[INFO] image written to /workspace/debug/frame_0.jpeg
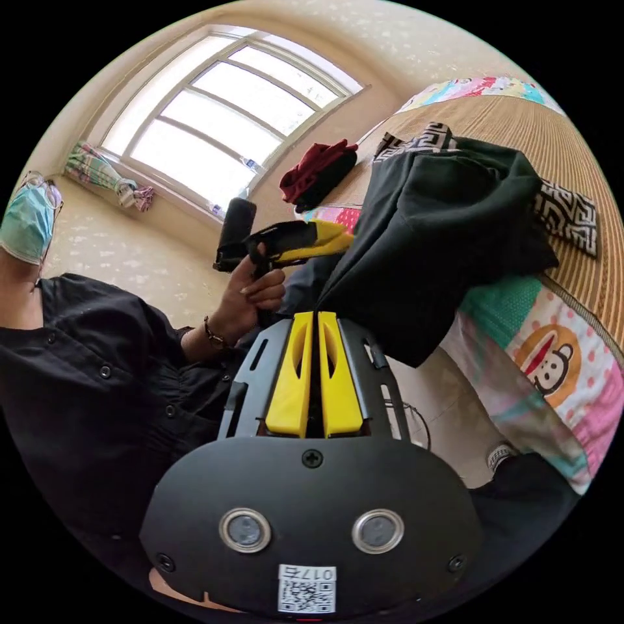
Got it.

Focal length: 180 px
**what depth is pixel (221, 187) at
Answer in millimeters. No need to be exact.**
Roughly 1330mm.

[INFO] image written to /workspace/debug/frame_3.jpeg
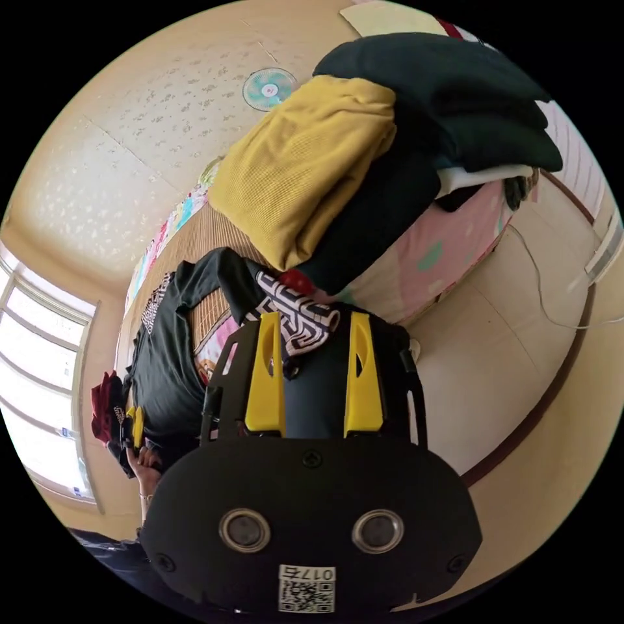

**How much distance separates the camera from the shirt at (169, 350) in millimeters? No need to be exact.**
Roughly 414mm from the viewpoint.

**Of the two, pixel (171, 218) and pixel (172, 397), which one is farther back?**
Pixel (171, 218) is further.

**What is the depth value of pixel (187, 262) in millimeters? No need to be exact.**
The camera is 529mm from pixel (187, 262).

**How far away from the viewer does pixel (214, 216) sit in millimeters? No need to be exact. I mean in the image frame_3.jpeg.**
631mm.

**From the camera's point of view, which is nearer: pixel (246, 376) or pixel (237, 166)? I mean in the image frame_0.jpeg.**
It looks like pixel (246, 376) is nearer.

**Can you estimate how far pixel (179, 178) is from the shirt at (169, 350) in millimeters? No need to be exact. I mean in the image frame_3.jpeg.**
approx 1854mm

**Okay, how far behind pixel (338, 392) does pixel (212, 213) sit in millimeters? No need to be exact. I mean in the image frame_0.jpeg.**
by 1315mm

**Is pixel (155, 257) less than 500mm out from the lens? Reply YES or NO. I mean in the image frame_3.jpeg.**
NO.

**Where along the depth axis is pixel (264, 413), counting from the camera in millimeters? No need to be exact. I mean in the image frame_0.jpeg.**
About 62mm from the camera.

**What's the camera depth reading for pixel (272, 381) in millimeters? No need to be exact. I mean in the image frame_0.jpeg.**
Somewhere near 74mm.

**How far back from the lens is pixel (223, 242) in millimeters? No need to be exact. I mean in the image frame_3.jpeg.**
Maybe 472mm.

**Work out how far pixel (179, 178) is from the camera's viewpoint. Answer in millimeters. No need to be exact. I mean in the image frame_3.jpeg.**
It's roughly 1167mm from the lens.

